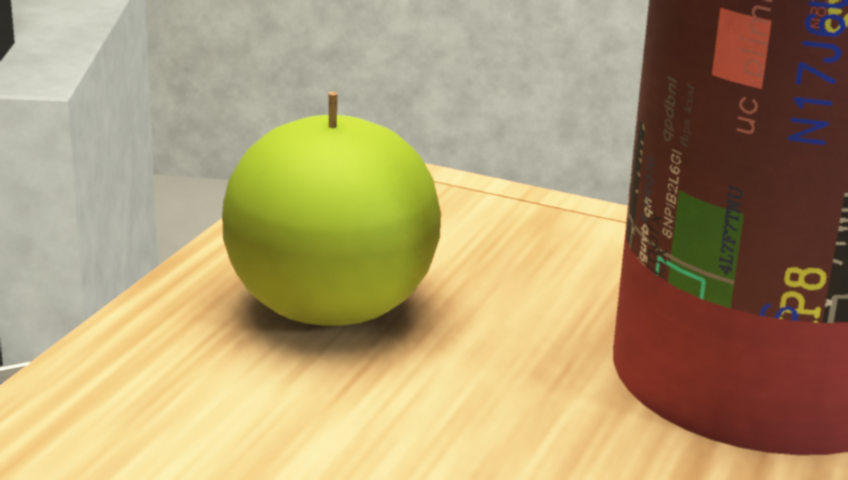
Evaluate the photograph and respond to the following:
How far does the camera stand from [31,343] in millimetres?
2093

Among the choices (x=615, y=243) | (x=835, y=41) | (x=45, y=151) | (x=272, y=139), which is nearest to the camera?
(x=835, y=41)

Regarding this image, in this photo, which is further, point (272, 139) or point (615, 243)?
point (615, 243)

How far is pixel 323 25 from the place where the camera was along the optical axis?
10.853 feet

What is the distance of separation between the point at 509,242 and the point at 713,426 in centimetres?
12.3

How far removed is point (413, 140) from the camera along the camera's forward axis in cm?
340.6

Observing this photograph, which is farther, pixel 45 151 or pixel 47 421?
pixel 45 151

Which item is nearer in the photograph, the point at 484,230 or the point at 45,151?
the point at 484,230

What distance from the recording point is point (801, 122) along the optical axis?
0.362m

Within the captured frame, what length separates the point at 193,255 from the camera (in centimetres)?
49.1

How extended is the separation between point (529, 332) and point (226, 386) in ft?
0.303

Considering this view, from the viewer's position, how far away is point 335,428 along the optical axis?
406mm

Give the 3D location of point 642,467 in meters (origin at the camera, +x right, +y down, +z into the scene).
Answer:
(0.056, 0.058, 0.394)

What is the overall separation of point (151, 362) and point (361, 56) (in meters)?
2.931

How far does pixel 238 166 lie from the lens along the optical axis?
44.1cm

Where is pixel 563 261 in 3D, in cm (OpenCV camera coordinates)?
(4.5, 0.7, 49.6)

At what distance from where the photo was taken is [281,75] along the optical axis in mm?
3369

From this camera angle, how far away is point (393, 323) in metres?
0.456

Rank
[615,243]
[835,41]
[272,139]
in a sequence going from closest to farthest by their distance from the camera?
[835,41]
[272,139]
[615,243]

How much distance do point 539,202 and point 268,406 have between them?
0.157 metres

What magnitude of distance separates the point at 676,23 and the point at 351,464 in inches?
5.40

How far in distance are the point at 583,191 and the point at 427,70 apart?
1.454 feet

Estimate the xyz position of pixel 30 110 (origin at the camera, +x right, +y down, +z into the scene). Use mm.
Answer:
(-497, -164, 1939)
